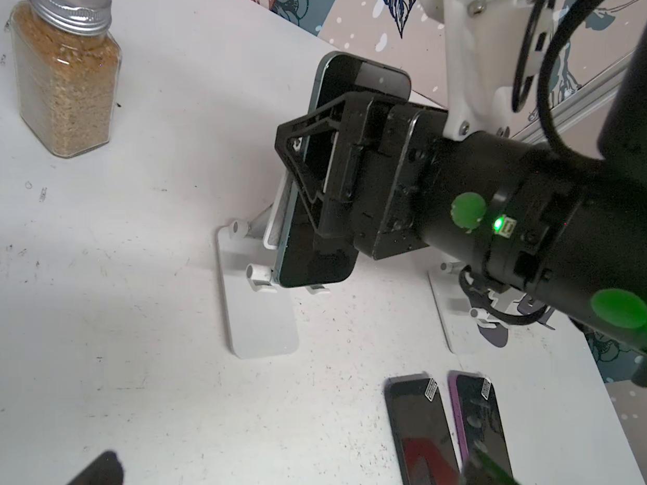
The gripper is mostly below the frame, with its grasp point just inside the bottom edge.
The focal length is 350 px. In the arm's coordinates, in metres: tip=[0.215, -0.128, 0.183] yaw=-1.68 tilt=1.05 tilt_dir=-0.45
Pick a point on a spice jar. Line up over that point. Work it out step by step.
Spice jar: pixel (67, 54)
Where the gripper would land: (149, 469)
Offset right in the image: about -0.100 m
Offset up in the image: about 0.205 m
Image right, in the arm's axes = (cos(yaw), sin(yaw)) = (cos(-1.68), sin(-1.68)) = (-0.109, -0.994)
Image up, in the arm's axes = (-sin(yaw), cos(yaw)) = (0.994, -0.109)
Move = offset right * image right + offset up * image up = -0.100 * (-0.109, -0.994) + 0.205 * (0.994, -0.109) = (0.215, 0.077) m
New position = tip + move = (0.215, -0.128) + (0.215, 0.077) = (0.430, -0.051) m
Length of the move = sqrt(0.215^2 + 0.077^2) = 0.228 m
Lined up before moving (within 0.02 m)? 0.228 >= 0.02, so no
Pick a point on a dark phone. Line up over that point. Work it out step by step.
Dark phone: pixel (314, 258)
Where the gripper would land: (149, 469)
Offset right in the image: about 0.076 m
Offset up in the image: about 0.124 m
Image right, in the arm's axes = (cos(yaw), sin(yaw)) = (cos(-1.68), sin(-1.68)) = (-0.109, -0.994)
Image up, in the arm's axes = (-sin(yaw), cos(yaw)) = (0.994, -0.109)
Move = offset right * image right + offset up * image up = 0.076 * (-0.109, -0.994) + 0.124 * (0.994, -0.109) = (0.115, -0.089) m
New position = tip + move = (0.215, -0.128) + (0.115, -0.089) = (0.330, -0.217) m
Length of the move = sqrt(0.115^2 + (-0.089)^2) = 0.145 m
Lined up before moving (within 0.02 m)? 0.145 >= 0.02, so no
